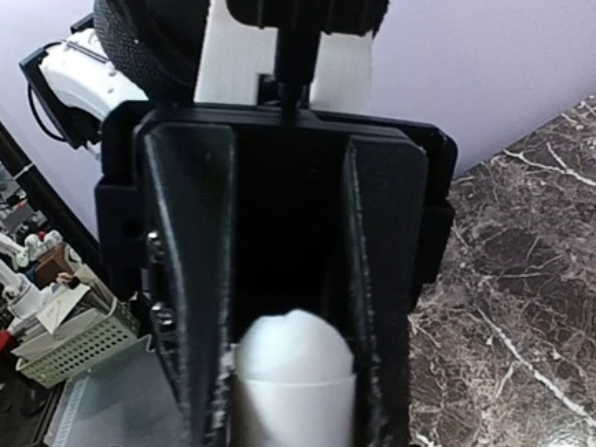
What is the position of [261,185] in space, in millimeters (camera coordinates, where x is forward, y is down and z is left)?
(117, -9, 9)

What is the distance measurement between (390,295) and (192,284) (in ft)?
0.111

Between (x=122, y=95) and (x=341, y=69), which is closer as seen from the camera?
(x=341, y=69)

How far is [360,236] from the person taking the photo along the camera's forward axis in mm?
88

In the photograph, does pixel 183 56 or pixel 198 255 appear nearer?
pixel 198 255

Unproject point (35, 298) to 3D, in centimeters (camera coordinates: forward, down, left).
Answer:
(115.2, 20.7, 72.6)

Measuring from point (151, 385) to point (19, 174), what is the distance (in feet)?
1.264

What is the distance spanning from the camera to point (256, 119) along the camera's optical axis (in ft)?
0.370

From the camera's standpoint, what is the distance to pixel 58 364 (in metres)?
0.789

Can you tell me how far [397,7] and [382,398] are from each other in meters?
0.650

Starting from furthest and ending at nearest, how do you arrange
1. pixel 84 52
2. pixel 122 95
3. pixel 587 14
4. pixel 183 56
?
pixel 587 14 > pixel 84 52 > pixel 122 95 > pixel 183 56

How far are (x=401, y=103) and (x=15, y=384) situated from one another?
11.308ft

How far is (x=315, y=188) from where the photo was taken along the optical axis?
4.66 inches

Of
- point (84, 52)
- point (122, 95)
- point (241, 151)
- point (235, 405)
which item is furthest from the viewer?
point (84, 52)

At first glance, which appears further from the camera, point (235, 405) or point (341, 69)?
point (341, 69)

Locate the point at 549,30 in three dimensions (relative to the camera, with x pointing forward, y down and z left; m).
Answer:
(0.639, -0.306, -0.406)

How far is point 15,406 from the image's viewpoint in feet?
8.563

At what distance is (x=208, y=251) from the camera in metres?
0.080

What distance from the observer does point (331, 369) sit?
0.067 m

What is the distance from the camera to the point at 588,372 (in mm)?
330

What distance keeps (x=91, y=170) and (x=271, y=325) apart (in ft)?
2.232

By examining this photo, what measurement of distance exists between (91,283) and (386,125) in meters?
0.835

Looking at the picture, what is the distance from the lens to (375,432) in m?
0.065
